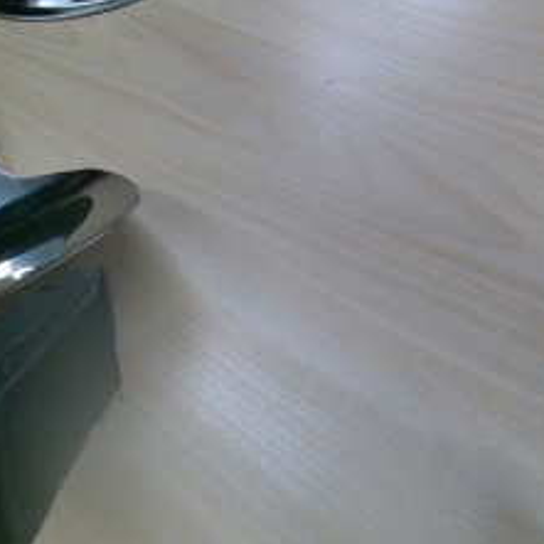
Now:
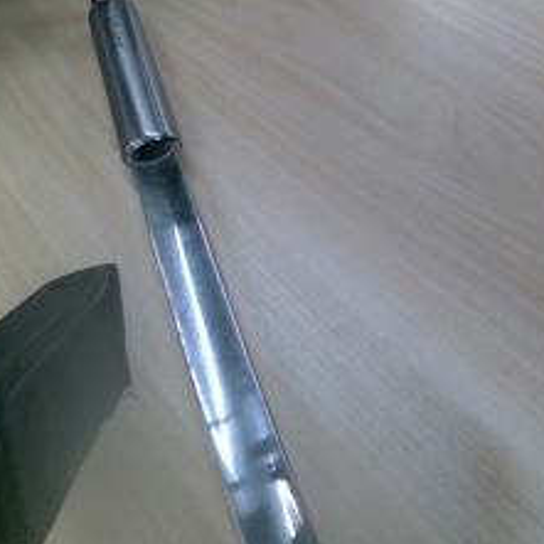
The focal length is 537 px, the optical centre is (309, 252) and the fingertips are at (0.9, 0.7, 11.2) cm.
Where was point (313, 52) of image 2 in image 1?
[147, 74]
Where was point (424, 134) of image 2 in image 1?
[242, 124]
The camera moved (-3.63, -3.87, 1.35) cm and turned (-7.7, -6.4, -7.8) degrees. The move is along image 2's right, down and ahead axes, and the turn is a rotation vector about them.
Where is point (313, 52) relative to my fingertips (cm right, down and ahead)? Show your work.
In image 1: (147, 74)
Lens distortion: small
Corrected for the turn = (147, 74) rotated by (7.7, 6.4, 7.8) degrees = (234, -22)
Disparity in x = 234 − 313 = -79 px
Pixels from centre = 234 − 309 = -75 px
Depth = (focal length × move right − pixels from centre × move ahead) / disparity = (537 × (-3.63) − (-75) × 1.35) / (-79) = (-1949.31 − (-101.25)) / (-79) = -1848.06 / (-79) = 23.4 cm
Right of the camera = (x − centre x) × depth / focal length = (313 − 309) × 23.4 / 537 = 0.2 cm
Down from the camera = (y − centre y) × depth / focal length = (52 − 252) × 23.4 / 537 = -8.7 cm
Offset = (right, down, depth) − fingertips = (0.2, -8.7, 23.4) − (0.9, 0.7, 11.2) = (-0.7, -9.4, 12.2) cm
Between the fingers? no
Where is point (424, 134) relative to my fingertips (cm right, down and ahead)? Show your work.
In image 1: (242, 124)
Lens distortion: small
Corrected for the turn = (242, 124) rotated by (7.7, 6.4, 7.8) degrees = (324, 42)
Disparity in x = 324 − 424 = -100 px
Pixels from centre = 324 − 309 = 15 px
Depth = (focal length × move right − pixels from centre × move ahead) / disparity = (537 × (-3.63) − 15 × 1.35) / (-100) = (-1949.31 − 20.25) / (-100) = -1969.56 / (-100) = 19.7 cm
Right of the camera = (x − centre x) × depth / focal length = (424 − 309) × 19.7 / 537 = 4.2 cm
Down from the camera = (y − centre y) × depth / focal length = (134 − 252) × 19.7 / 537 = -4.3 cm
Offset = (right, down, depth) − fingertips = (4.2, -4.3, 19.7) − (0.9, 0.7, 11.2) = (3.3, -5.0, 8.5) cm
Between the fingers? no
